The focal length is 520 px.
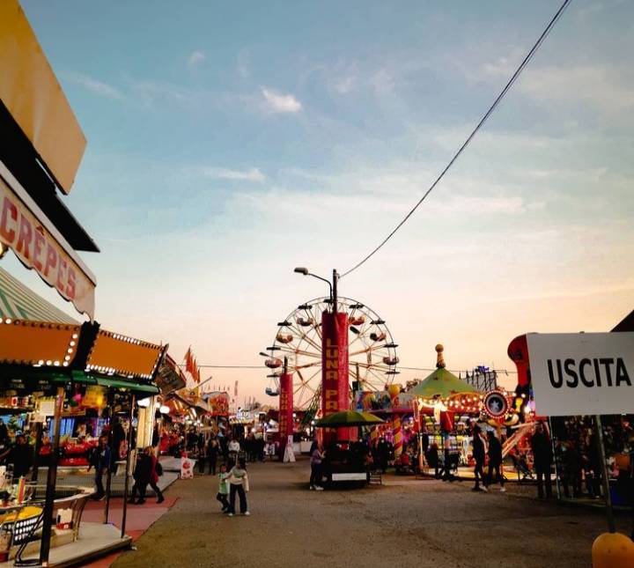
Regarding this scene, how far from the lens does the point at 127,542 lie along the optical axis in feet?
28.6

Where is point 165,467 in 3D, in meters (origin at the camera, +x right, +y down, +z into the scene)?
(-7.31, 8.86, 25.23)

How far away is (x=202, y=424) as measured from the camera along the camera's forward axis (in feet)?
221

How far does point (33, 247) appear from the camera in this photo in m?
3.92

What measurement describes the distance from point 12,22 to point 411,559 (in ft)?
26.6

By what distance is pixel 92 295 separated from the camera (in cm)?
547

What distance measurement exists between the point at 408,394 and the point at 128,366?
2197 cm

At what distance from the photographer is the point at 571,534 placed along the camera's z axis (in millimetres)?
9477

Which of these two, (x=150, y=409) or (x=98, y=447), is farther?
(x=150, y=409)

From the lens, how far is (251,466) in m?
30.3

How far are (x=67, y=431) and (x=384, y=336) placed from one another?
22.5m

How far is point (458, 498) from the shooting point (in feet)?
47.6

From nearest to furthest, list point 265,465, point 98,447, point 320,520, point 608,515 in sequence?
1. point 608,515
2. point 320,520
3. point 98,447
4. point 265,465

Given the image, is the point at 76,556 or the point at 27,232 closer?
the point at 27,232

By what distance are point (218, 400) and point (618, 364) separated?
63.2m

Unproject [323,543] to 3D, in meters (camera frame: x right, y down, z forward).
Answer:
(0.11, 4.42, 8.87)

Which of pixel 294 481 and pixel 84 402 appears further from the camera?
pixel 294 481

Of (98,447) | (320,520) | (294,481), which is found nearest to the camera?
(320,520)

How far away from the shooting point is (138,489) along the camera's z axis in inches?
557

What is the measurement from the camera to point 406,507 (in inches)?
513

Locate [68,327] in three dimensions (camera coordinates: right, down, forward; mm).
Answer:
(-3337, 579, 6996)

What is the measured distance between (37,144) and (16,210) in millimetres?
1513

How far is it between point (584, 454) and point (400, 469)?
37.0 feet
